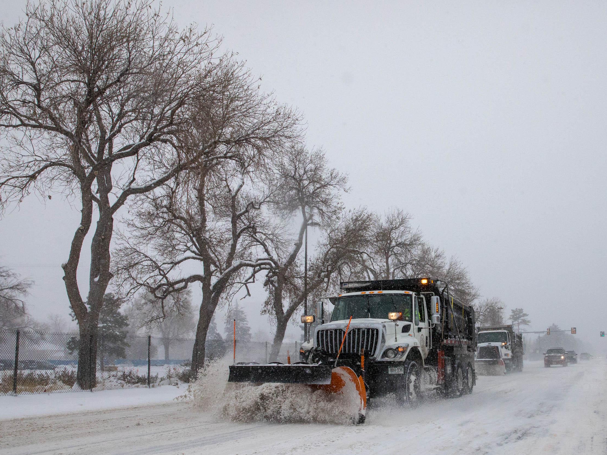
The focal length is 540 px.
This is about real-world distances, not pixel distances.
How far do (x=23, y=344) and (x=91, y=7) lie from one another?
10.2 m

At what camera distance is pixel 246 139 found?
52.8 ft

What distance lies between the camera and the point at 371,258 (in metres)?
30.2

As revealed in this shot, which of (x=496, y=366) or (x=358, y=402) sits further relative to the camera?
(x=496, y=366)

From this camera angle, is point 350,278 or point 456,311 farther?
point 350,278

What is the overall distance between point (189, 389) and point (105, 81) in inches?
331

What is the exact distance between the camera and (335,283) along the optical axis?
28.9 meters

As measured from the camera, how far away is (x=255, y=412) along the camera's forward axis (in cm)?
966

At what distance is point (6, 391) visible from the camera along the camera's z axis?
14.3 meters

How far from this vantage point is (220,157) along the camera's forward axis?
15.5 metres

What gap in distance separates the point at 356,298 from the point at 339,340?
190 cm

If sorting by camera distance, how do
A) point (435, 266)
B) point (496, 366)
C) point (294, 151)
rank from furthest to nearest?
point (435, 266)
point (496, 366)
point (294, 151)

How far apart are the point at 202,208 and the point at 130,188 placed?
2.26m

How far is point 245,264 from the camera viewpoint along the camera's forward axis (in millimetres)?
23698

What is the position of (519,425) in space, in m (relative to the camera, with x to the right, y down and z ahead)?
(3.56, 3.27, 8.78)

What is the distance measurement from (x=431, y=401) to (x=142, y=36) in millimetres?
12055

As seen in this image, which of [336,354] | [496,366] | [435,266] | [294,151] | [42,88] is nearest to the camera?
[336,354]

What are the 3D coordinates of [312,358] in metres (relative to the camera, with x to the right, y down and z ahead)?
(0.18, 2.71, 11.11)

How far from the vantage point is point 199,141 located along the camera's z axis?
14.3 metres

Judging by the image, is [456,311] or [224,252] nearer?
[456,311]

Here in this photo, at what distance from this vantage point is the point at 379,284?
45.5ft

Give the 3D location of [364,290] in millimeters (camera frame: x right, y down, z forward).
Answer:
(1594, 1642, 13893)

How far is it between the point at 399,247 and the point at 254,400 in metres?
31.4
